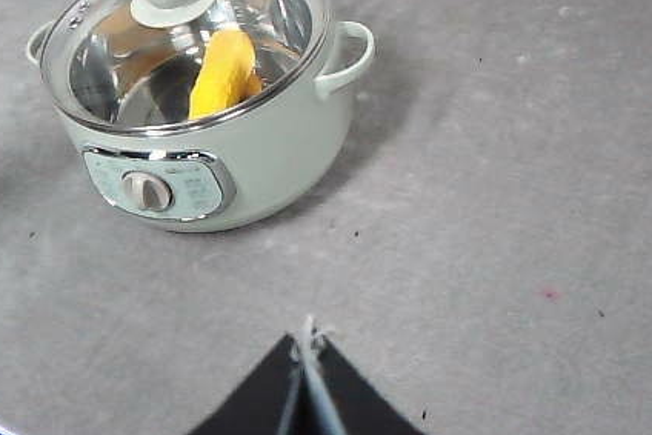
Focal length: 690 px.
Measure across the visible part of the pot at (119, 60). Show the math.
Real span ≈ 21.6 cm
Opposite edges: (80, 152), (330, 20)
Span in the image = √((330 - 80)² + (152 - 20)²) = 283 px
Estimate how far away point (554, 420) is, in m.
0.452
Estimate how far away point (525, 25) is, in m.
0.694
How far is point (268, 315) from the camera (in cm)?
53.8
